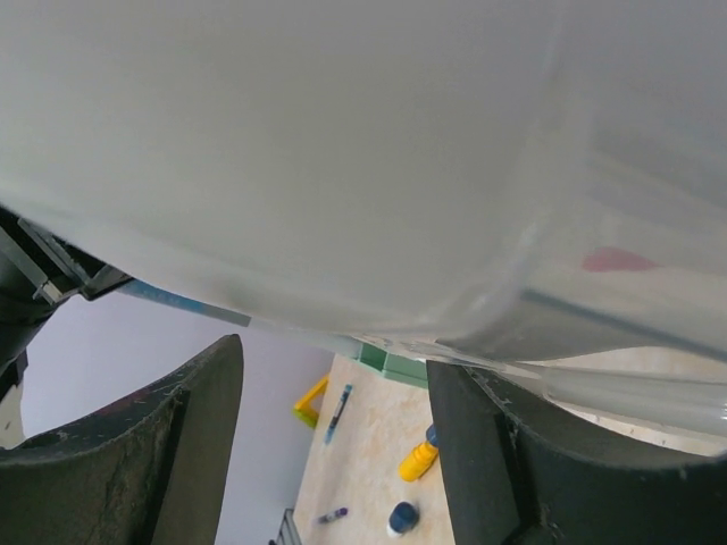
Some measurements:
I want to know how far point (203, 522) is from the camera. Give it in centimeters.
10.3 cm
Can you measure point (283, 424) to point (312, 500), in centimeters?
20.2 cm
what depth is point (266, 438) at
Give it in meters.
0.974 m
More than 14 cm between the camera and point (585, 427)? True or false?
False
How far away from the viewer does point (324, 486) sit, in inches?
30.3 in
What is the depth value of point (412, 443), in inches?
19.9 in
